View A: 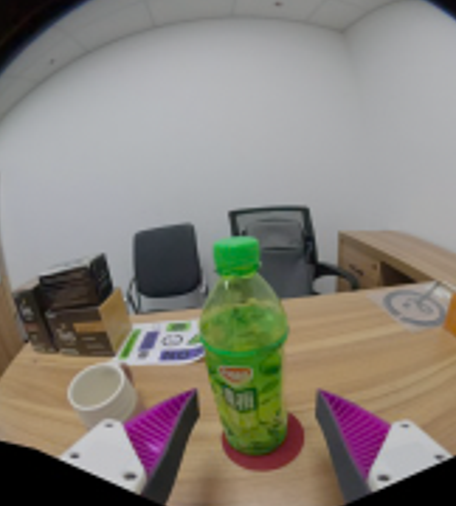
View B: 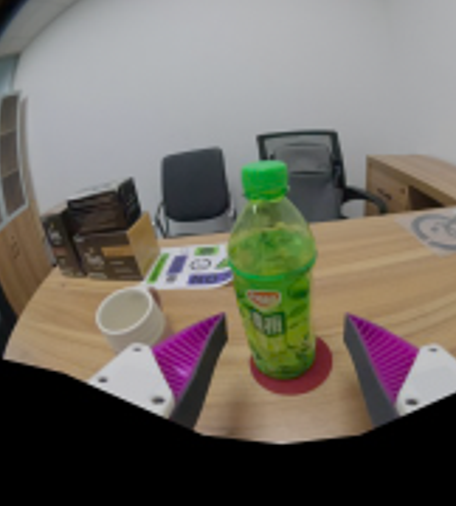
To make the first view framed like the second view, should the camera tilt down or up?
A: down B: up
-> A
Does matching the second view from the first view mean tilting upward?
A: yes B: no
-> B
